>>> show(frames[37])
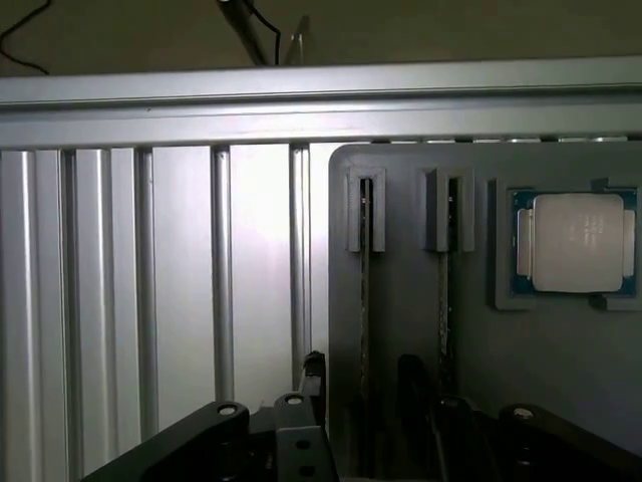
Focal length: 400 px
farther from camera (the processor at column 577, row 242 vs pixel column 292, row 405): The processor at column 577, row 242.
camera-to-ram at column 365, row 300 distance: 17.2 cm.
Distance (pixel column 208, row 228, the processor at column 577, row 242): 16.6 cm.
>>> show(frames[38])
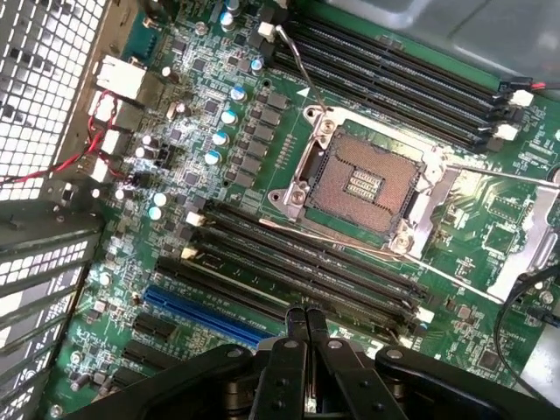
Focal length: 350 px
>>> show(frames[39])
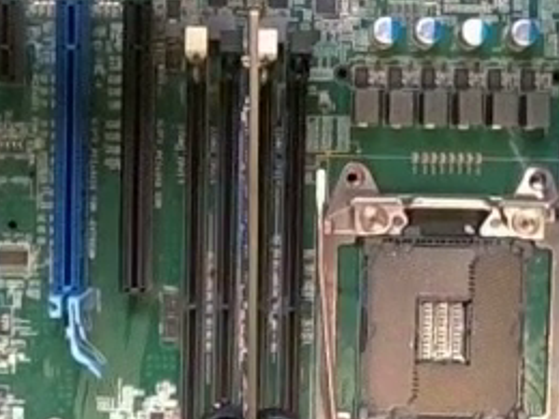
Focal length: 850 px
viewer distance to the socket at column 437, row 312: 27.0 cm.
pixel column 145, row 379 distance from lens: 26.6 cm.
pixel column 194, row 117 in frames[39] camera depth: 26.0 cm.
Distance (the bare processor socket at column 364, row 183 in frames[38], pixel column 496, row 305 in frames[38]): 11.5 cm.
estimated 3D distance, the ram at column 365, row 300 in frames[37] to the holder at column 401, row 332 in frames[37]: 2.6 cm.
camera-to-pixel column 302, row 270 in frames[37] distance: 19.5 cm.
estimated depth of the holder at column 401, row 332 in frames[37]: 18.2 cm.
